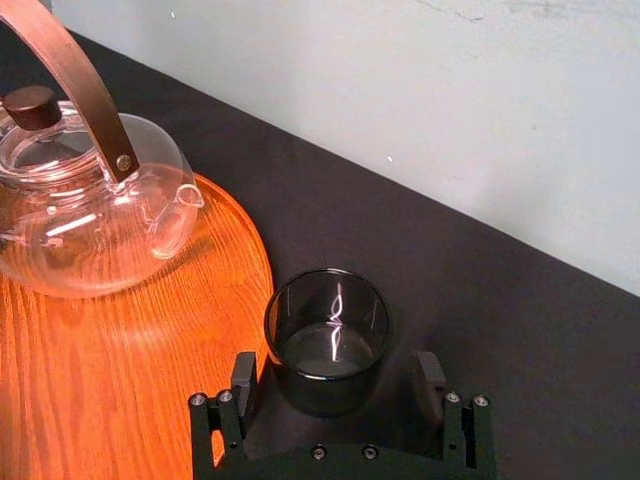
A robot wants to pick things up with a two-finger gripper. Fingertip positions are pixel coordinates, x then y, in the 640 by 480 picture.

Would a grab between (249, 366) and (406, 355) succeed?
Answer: Yes

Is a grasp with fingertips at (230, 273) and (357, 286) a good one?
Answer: No

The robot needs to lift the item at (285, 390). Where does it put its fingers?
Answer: [[250, 343], [404, 346]]

